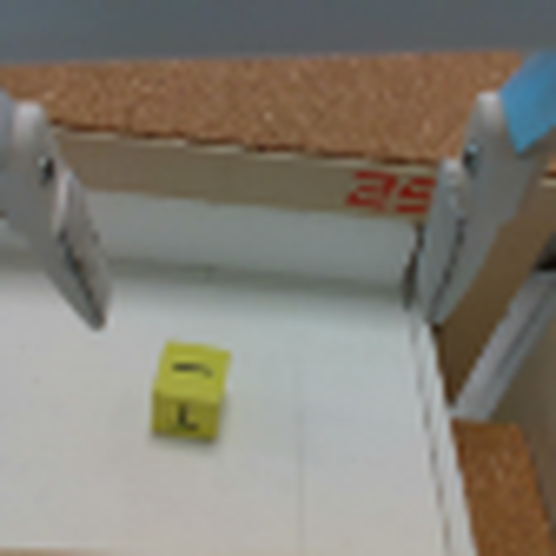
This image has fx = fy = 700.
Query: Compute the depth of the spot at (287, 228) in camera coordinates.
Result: Depth: 43.0 cm.
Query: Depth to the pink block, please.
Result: This photo doesn't show any pink block.
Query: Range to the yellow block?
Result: Roughly 34.4 cm.
